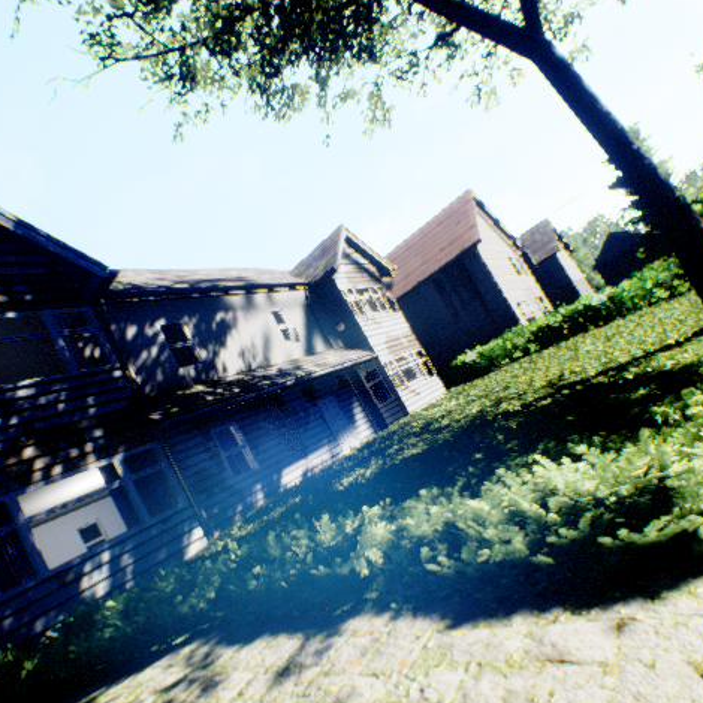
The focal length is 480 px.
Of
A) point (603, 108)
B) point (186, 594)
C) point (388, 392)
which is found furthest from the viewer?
point (388, 392)

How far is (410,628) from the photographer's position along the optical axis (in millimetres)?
3398

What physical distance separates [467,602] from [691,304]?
53.8 feet

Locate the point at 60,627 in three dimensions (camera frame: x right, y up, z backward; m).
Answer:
(-3.67, -3.49, -5.46)

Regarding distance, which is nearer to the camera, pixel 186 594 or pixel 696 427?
pixel 696 427

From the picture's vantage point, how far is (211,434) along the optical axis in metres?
12.9

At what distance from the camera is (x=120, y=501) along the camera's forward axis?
9.37 metres

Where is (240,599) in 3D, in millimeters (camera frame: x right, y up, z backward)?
(-1231, -2736, -4950)

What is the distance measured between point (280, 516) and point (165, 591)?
3.69 meters

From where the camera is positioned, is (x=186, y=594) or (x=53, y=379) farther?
(x=53, y=379)

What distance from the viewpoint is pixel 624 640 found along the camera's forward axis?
2471 mm

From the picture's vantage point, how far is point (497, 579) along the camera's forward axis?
355cm

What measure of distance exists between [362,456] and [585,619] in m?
9.92

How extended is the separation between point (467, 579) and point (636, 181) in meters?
10.6

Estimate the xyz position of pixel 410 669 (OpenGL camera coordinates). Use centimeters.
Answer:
(37, -203, -291)

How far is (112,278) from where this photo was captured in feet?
36.4

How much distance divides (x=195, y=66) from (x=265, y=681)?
61.3ft

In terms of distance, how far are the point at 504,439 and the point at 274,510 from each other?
555cm

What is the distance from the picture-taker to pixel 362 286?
21746 mm

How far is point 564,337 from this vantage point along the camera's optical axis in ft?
80.8

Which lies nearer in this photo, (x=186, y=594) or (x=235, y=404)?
(x=186, y=594)

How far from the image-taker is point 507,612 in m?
3.13

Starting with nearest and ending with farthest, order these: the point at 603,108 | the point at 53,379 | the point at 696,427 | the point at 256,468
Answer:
the point at 696,427
the point at 53,379
the point at 603,108
the point at 256,468
